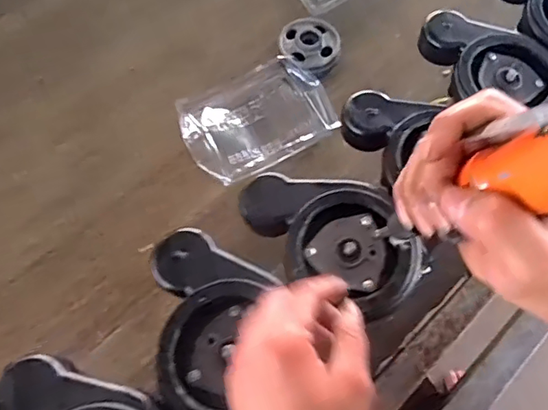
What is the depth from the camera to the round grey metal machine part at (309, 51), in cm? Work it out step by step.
Edges: (283, 27), (337, 63)
Real size across the line of sight ≈ 9.5 cm
Size in the image = √((337 − 283)² + (63 − 27)²) = 65 px
Focal length ≈ 530 px
Depth = focal length × real size / size in the image = 530 × 9.5 / 65 = 77.5 cm
